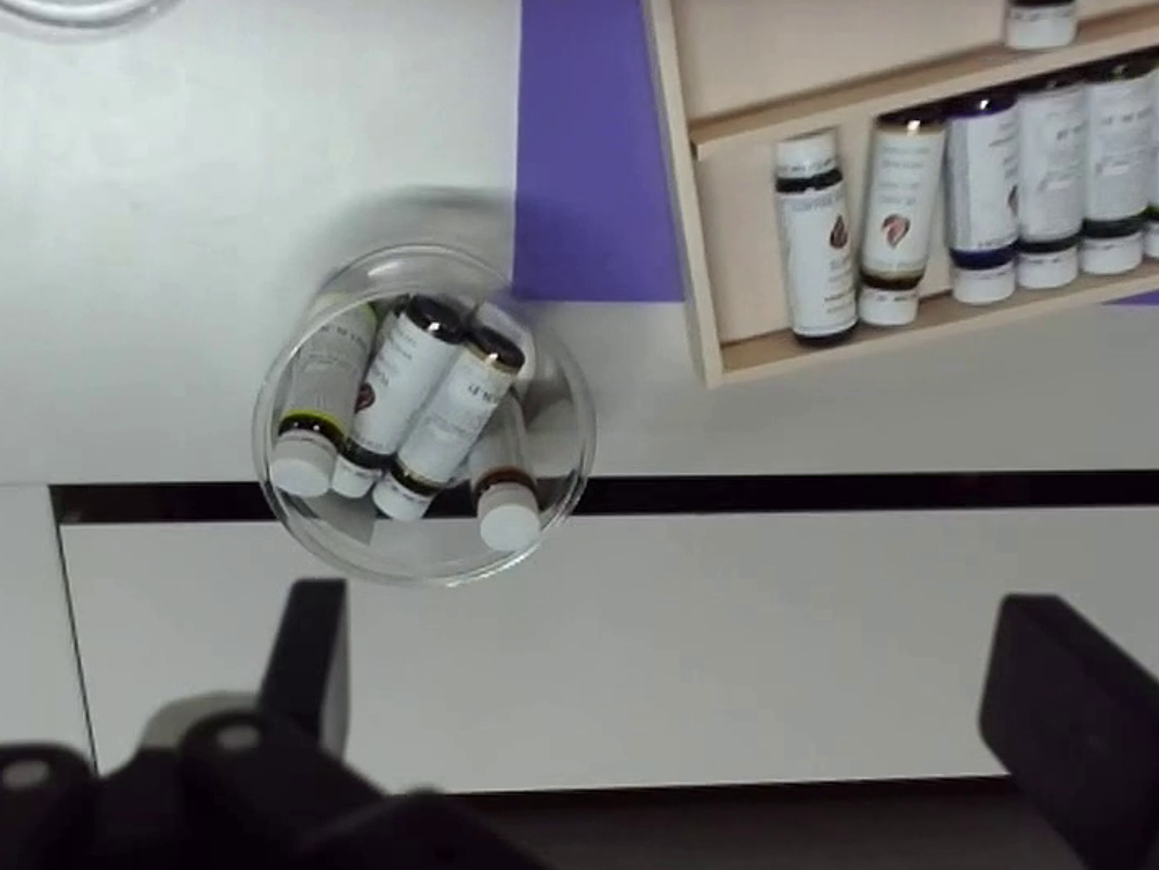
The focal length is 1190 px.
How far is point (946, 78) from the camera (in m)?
0.412
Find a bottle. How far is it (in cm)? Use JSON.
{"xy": [810, 173], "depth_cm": 42.5}
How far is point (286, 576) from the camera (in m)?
0.521
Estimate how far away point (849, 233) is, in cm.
43.9
